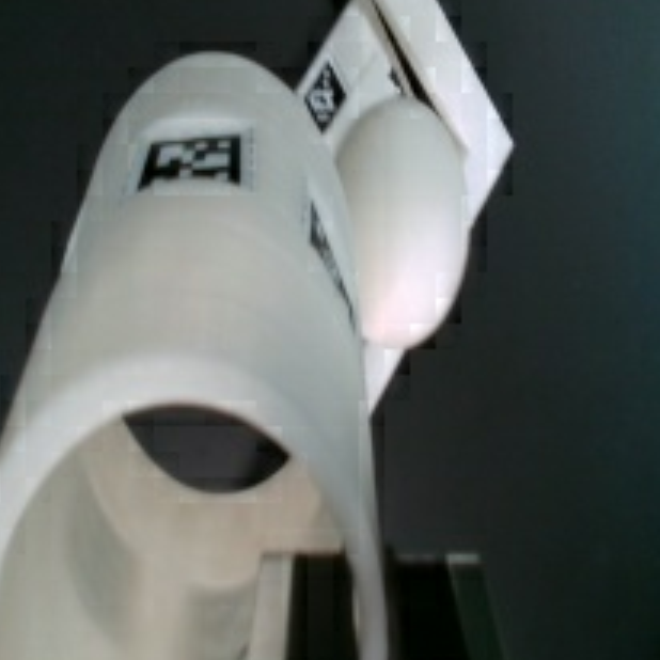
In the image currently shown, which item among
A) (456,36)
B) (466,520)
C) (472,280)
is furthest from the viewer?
(466,520)

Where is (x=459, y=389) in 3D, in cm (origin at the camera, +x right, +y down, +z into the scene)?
(9.4, 2.4, 36.5)

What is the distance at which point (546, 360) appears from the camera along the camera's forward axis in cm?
36.8

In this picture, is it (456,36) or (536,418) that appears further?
(536,418)

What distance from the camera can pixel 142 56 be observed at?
30.5 centimetres

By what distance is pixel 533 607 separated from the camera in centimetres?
40.6

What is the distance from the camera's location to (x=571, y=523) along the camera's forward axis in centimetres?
39.5

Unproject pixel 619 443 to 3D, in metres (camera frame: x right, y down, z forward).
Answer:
(0.222, 0.049, 0.386)

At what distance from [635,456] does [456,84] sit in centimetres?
23.0

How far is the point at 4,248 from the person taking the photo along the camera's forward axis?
31.8 cm

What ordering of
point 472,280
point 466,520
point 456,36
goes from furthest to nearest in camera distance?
point 466,520, point 472,280, point 456,36

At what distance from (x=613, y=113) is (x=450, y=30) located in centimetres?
13.3

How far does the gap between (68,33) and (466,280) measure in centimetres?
26.5

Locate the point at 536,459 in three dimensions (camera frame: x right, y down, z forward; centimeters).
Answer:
(15.6, 5.5, 38.2)

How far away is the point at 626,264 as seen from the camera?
1.182 feet

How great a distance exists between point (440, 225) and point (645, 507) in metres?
0.308

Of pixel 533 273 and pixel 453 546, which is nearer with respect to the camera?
pixel 533 273

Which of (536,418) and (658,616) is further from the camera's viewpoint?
(658,616)

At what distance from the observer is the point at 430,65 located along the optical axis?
29.4 cm

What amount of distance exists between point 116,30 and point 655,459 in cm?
42.0

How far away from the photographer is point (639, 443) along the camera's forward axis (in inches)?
15.26

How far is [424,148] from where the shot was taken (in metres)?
0.196

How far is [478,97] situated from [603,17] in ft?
0.332
